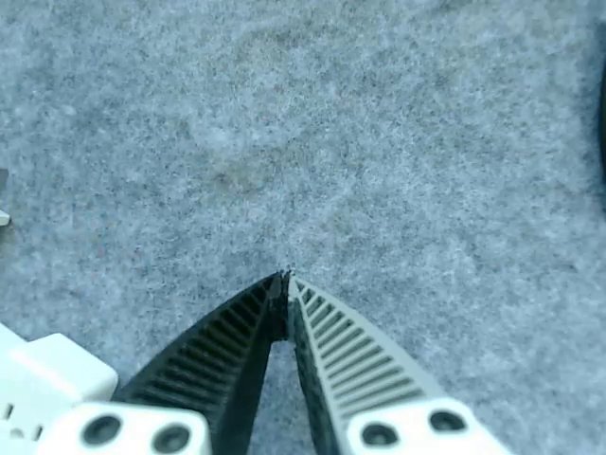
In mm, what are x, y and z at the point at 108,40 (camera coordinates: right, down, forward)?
(-65, -62, 143)

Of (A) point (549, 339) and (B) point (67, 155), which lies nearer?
(A) point (549, 339)

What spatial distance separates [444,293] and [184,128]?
0.094 meters

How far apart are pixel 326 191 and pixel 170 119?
2.20 inches

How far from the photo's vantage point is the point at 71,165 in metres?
0.145

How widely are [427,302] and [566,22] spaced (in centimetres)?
8.5

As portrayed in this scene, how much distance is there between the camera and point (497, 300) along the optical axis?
0.385ft

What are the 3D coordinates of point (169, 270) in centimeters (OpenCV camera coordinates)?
(-4.3, 1.4, 13.7)

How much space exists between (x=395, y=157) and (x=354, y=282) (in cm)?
3.8

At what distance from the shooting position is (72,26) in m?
0.146

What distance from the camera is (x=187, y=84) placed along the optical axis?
137 mm

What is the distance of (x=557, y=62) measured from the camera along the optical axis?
0.380 feet

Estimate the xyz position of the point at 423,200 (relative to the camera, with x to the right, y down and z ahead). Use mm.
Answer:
(35, -8, 122)

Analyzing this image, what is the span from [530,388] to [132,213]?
129 millimetres

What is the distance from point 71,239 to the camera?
0.476 ft

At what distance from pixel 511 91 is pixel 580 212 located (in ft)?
0.123

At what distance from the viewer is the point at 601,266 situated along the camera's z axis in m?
0.113

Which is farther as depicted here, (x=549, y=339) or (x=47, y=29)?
(x=47, y=29)

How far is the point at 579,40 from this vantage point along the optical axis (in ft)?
0.377

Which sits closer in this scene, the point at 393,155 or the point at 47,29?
the point at 393,155

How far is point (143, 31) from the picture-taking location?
0.461 feet
